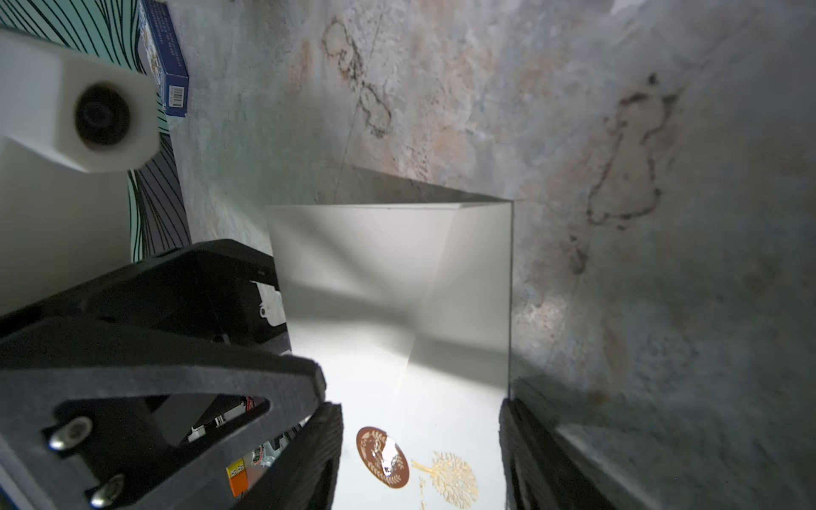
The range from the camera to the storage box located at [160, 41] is 25 centimeters.
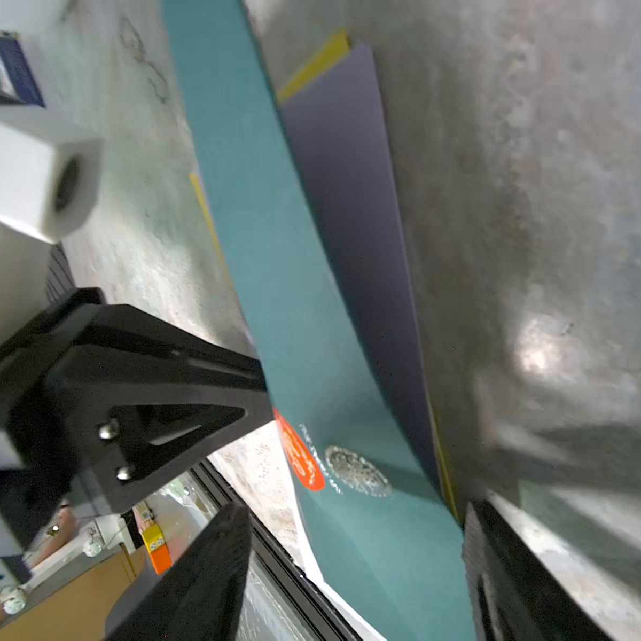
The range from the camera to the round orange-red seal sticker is 13 centimeters.
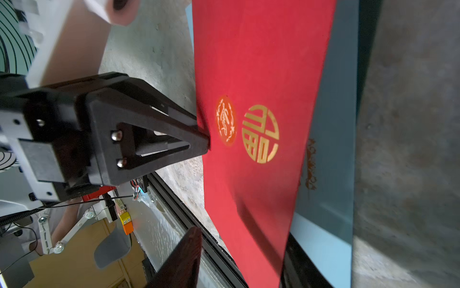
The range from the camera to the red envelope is 7 centimeters.
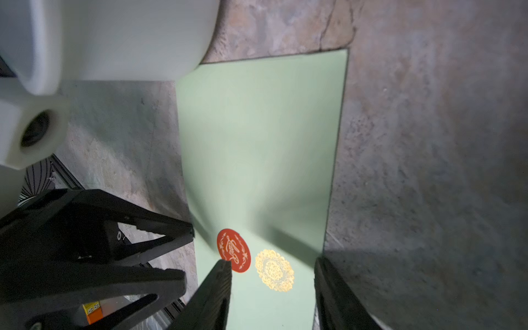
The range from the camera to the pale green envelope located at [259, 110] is 9 centimeters.
